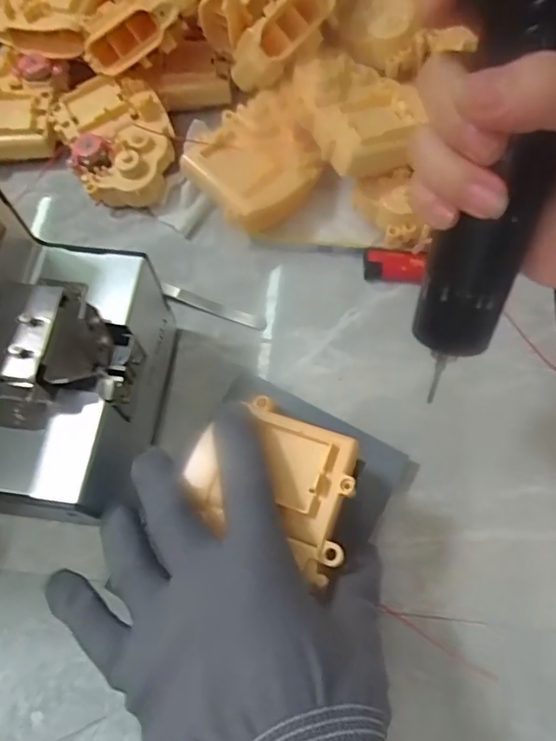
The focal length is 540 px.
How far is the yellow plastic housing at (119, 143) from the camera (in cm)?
37.7
